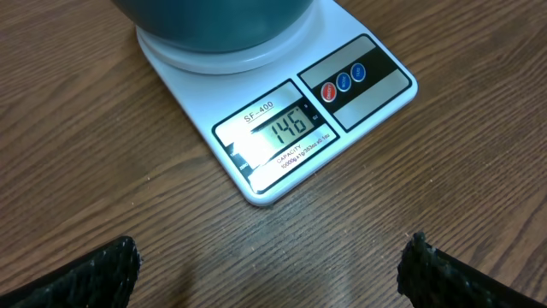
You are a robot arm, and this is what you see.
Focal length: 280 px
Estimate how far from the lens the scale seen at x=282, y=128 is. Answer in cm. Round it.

Approx. 19 cm

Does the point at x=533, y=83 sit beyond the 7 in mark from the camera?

Yes

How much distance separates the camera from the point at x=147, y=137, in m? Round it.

Approx. 0.20 m

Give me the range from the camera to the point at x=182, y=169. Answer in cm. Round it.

Approx. 19 cm

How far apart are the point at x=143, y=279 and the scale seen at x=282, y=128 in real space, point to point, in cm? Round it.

Approx. 13 cm

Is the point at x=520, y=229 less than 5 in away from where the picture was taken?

No

